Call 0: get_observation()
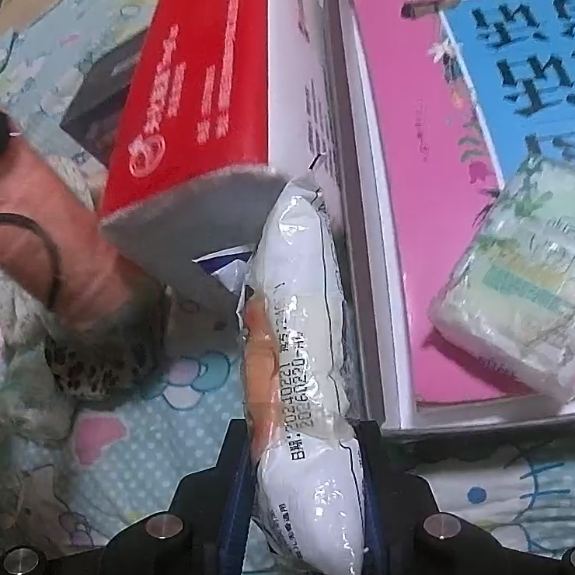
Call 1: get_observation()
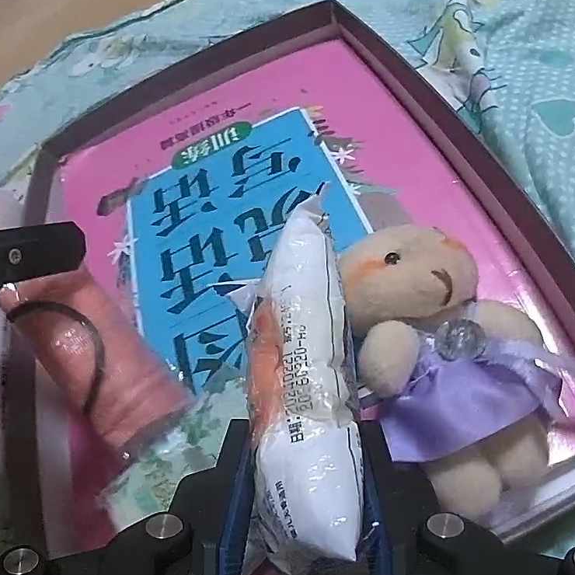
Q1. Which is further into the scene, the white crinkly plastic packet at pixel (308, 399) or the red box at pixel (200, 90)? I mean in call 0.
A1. The red box

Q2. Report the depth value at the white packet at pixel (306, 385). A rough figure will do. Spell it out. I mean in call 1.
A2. Ten centimetres

